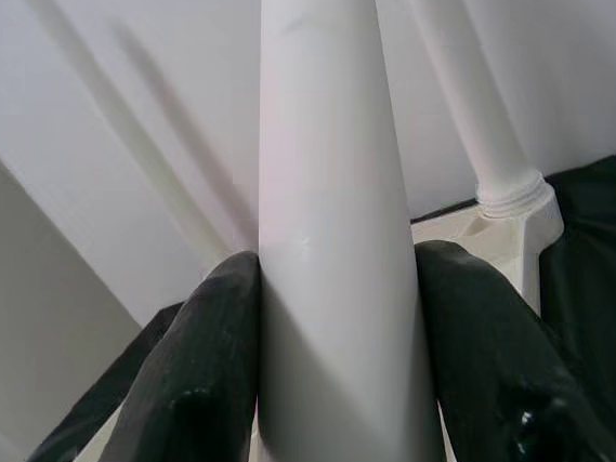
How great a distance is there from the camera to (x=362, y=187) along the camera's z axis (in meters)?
0.087

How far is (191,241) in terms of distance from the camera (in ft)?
1.894

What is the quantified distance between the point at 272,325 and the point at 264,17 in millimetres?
80

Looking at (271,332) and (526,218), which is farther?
(526,218)

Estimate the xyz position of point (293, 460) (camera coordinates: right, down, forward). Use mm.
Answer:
(-2, 37, 71)

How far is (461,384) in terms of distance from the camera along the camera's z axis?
63 mm

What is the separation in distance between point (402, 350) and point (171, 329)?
0.038 metres

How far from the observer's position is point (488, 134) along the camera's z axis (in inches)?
12.61

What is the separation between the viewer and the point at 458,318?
68 millimetres

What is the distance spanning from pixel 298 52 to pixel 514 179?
28.7cm

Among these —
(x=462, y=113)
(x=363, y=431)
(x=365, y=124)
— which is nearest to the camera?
(x=363, y=431)

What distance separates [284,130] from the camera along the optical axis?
98 millimetres

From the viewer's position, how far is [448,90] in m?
0.311

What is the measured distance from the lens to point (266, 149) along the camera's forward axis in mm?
100

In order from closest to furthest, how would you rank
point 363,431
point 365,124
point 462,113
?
1. point 363,431
2. point 365,124
3. point 462,113

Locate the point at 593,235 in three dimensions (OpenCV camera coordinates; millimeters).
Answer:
(232, 3, 357)

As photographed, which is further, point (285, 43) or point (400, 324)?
point (285, 43)

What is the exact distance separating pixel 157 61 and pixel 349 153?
514 millimetres

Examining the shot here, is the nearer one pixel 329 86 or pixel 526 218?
pixel 329 86

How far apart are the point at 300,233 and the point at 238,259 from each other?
0.58 inches

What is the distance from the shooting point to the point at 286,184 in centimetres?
9.1

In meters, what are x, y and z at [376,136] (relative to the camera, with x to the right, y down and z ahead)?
(0.015, -0.020, 0.095)
